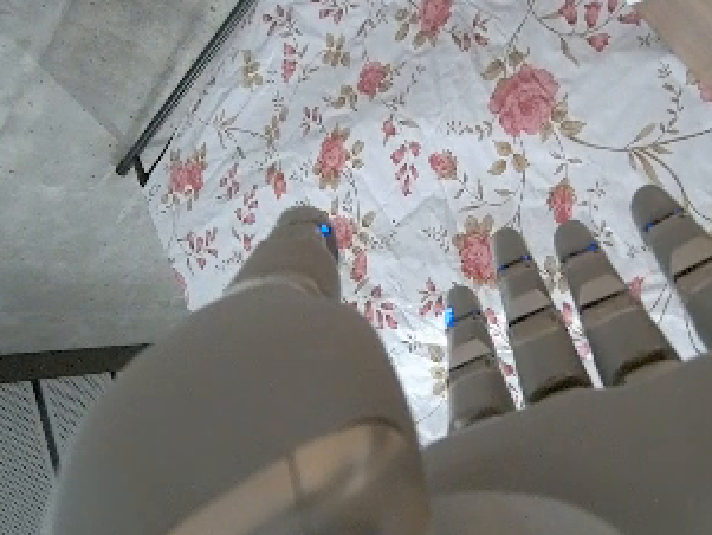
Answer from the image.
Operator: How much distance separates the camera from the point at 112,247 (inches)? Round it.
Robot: About 56 inches.
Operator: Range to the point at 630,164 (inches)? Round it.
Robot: That's 20 inches.
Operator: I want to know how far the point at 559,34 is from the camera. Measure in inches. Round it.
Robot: Maybe 23 inches.
